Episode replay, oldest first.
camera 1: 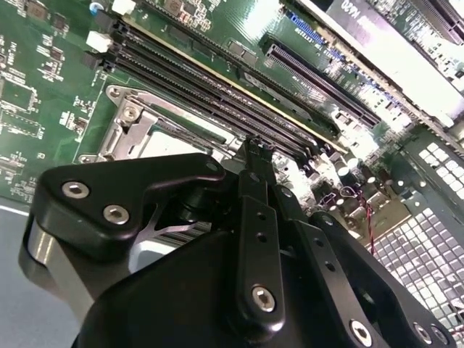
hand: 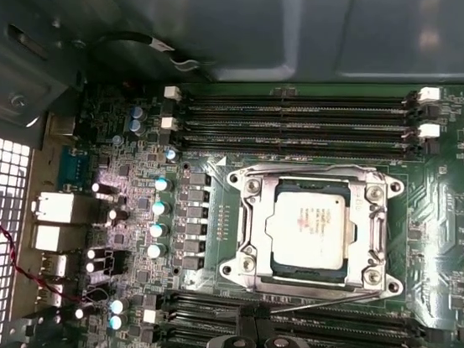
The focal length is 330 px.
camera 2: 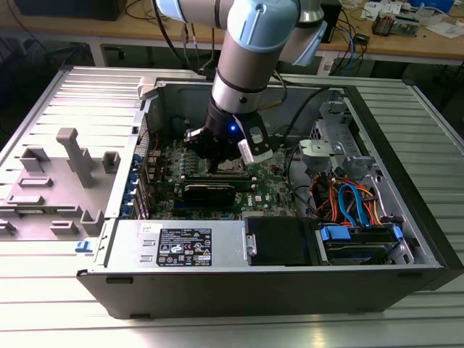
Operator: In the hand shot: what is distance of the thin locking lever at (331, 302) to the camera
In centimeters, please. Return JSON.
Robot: {"answer_cm": 18.6}
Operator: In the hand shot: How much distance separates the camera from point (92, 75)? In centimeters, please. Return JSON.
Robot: {"answer_cm": 21.3}
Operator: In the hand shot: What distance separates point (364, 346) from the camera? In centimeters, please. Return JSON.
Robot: {"answer_cm": 17.7}
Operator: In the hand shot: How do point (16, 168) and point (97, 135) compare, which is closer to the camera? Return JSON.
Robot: {"answer": "point (16, 168)"}
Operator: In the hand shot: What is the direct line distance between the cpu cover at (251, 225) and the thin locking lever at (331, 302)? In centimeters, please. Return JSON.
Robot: {"answer_cm": 6.2}
